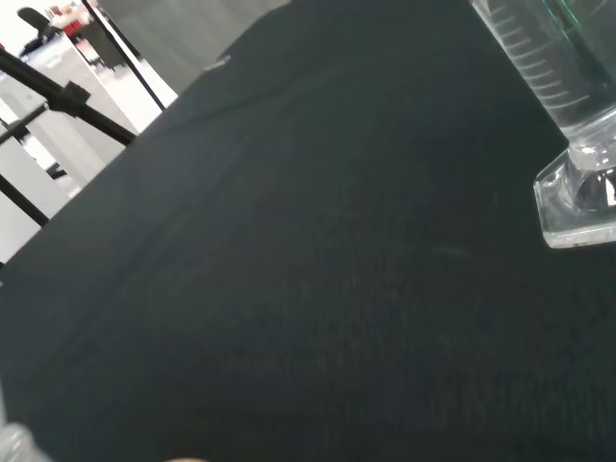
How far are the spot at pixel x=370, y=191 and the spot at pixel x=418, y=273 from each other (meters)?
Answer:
0.089 m.
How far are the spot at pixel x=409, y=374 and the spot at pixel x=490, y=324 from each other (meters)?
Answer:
0.036 m.
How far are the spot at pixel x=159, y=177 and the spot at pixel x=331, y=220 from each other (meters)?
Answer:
0.268 m.
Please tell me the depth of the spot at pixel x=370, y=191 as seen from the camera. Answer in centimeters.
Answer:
34.3 cm.
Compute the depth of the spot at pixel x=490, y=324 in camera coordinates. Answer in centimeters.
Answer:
22.4 cm.
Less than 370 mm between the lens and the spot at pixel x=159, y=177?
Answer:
Nope.
